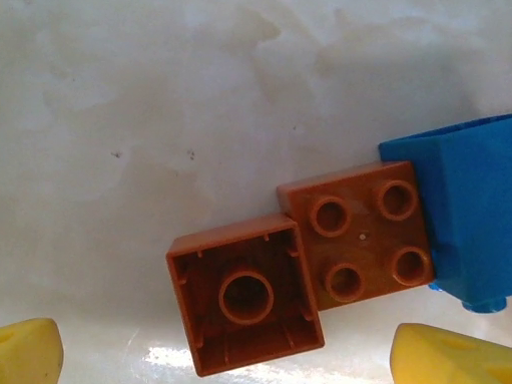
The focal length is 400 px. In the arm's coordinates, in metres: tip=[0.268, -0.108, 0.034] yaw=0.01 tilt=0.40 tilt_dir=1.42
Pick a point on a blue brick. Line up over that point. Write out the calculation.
Blue brick: at (490, 215)
Going straight down, the gripper lands at: (224, 333)
Gap right in the picture ≈ 0.056 m
Gap up in the picture ≈ 0.031 m
Picture right, in the arm's axes = (cos(yaw), sin(yaw)) = (cos(0.01), sin(0.01)) = (1.000, 0.010)
Picture up, in the arm's axes = (-sin(yaw), cos(yaw)) = (-0.010, 1.000)
Move = gap right × picture right + gap up × picture up = 0.056 × (1.000, 0.010) + 0.031 × (-0.010, 1.000) = (0.056, 0.032) m
New position = tip + move = (0.268, -0.108) + (0.056, 0.032) = (0.324, -0.076) m
Length of the move = √(0.056² + 0.032²) = 0.064 m
Lined up to begin with (within 0.02 m)? 0.064 ≥ 0.02, so no
